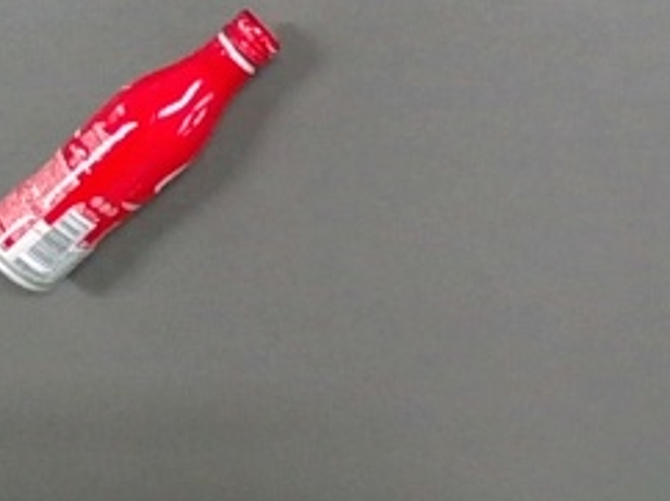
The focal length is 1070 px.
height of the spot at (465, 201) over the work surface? 0.000 metres.
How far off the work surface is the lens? 0.595 metres.
